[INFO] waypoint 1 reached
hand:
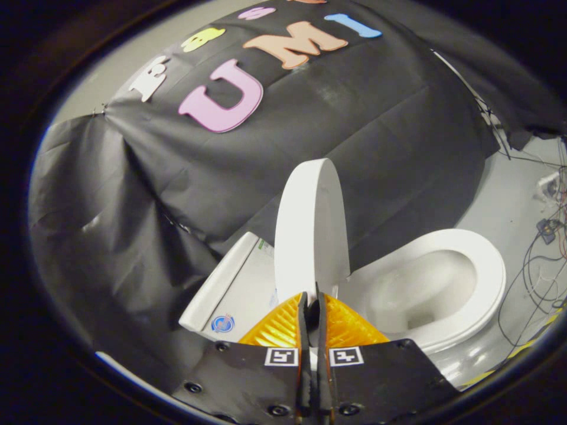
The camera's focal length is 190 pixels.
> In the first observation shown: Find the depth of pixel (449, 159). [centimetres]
Approximately 52.3 centimeters.
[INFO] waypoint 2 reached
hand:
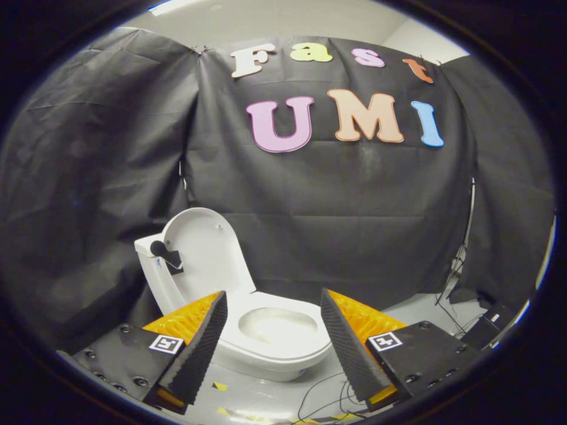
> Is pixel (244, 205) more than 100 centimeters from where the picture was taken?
No
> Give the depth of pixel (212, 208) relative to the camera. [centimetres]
The depth is 88.6 centimeters.
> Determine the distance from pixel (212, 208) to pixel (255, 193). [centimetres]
About 23.3 centimeters apart.
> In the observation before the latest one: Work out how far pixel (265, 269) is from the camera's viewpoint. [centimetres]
I'd estimate 42.9 centimeters.
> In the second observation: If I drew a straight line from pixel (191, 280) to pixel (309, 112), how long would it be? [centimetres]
Approximately 87.5 centimeters.
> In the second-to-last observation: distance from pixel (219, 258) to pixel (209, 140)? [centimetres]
Just about 48.5 centimeters.
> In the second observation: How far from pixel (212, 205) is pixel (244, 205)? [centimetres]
Best guess: 15.7 centimeters.
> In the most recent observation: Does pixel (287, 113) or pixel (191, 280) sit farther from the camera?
Pixel (287, 113), it's more distant.
